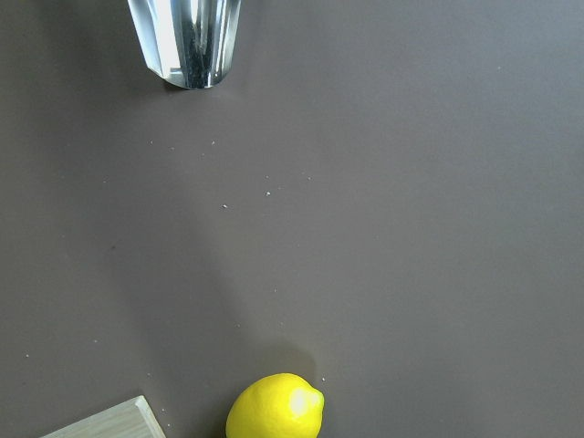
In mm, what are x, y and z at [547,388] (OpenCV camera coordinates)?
(238, 159, 392)

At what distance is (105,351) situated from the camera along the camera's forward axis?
38.8 centimetres

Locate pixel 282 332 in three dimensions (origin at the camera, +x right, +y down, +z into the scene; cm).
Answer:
(-1.0, 10.5, 38.6)

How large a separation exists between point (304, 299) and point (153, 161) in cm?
18.1

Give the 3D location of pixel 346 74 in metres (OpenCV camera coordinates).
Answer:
(0.045, -0.121, 0.357)

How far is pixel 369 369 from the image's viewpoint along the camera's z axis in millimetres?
391

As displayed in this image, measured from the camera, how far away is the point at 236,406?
0.36m

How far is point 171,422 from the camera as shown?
39.8 centimetres

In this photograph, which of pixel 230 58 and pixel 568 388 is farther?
pixel 568 388

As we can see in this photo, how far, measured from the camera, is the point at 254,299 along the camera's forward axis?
38.2 centimetres

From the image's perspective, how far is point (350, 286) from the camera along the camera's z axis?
1.247 ft

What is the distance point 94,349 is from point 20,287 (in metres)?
0.09

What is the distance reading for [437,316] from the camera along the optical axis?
384mm

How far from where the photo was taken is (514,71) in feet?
1.17

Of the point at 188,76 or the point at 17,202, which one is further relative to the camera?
the point at 17,202

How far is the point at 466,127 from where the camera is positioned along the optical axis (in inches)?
14.23

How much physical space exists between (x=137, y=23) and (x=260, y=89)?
0.11 metres

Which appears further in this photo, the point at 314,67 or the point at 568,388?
the point at 568,388

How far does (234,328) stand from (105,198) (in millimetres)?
163

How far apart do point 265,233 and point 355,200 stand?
0.08 metres

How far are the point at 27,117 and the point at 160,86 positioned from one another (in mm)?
118
